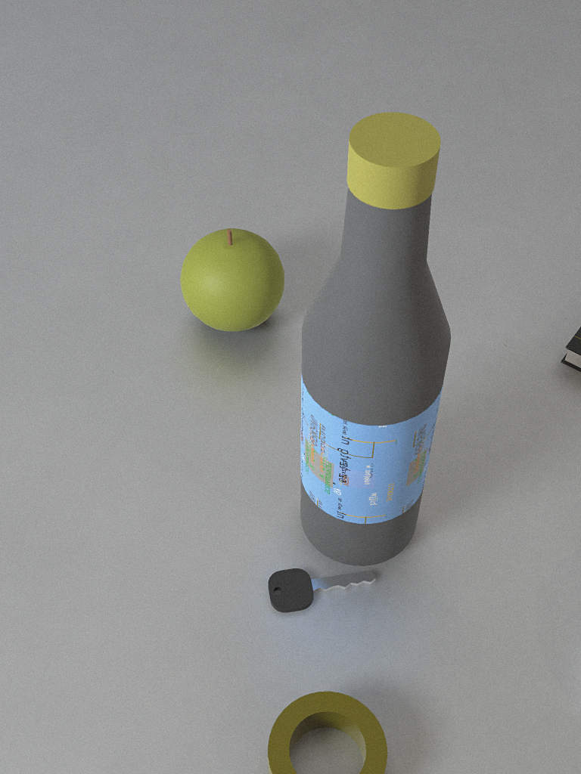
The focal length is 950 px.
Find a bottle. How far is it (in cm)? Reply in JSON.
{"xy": [374, 352], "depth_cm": 35.7}
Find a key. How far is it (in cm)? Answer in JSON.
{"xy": [305, 587], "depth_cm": 46.0}
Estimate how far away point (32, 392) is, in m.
0.54
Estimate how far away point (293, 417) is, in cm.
53.0
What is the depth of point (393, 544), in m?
0.46
